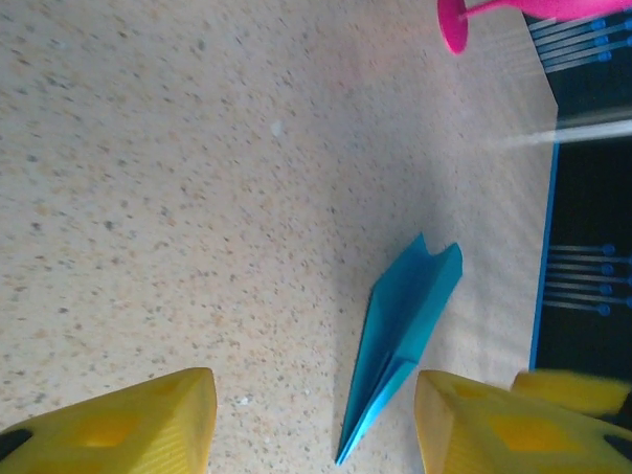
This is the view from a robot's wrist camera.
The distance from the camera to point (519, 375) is 28 centimeters.
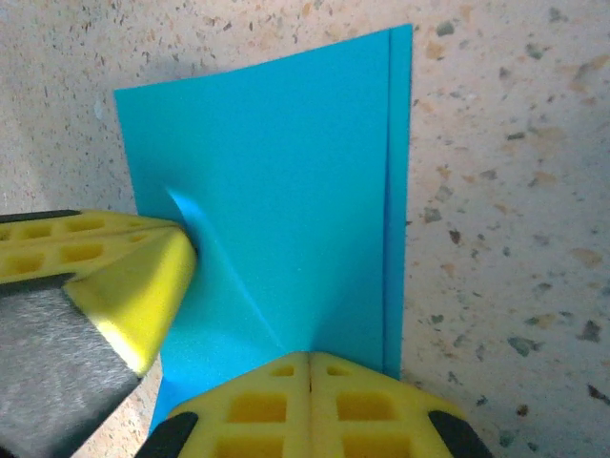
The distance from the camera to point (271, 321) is 10 centimeters.
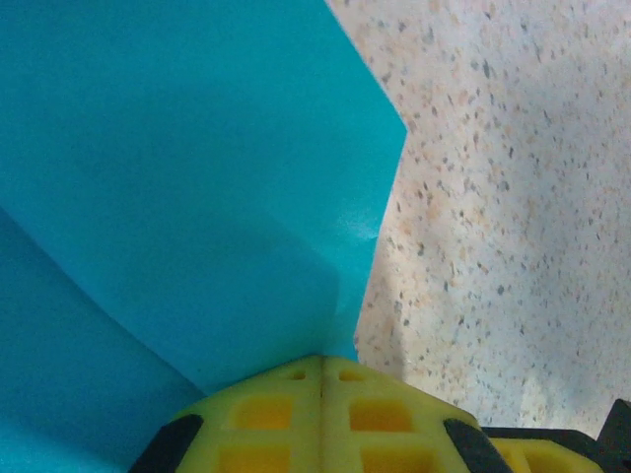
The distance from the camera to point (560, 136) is 15 centimeters.
